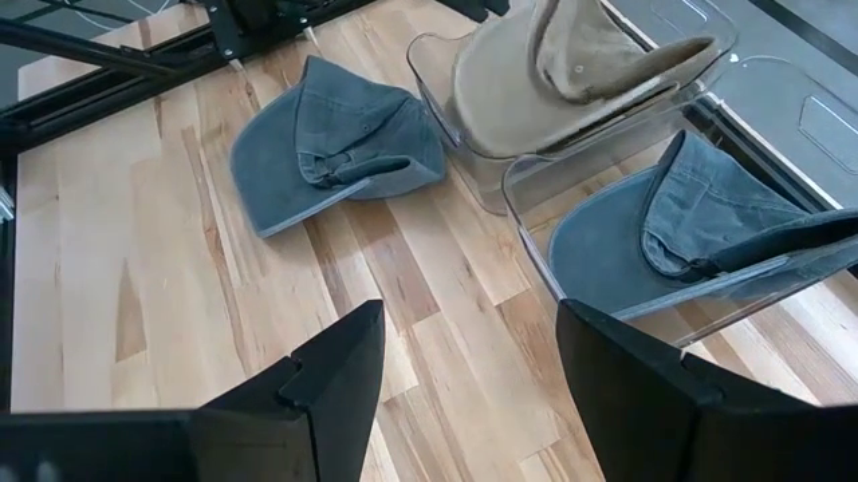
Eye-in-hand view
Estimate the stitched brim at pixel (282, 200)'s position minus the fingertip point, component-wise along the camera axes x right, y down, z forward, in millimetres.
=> [-177, -64, 360]
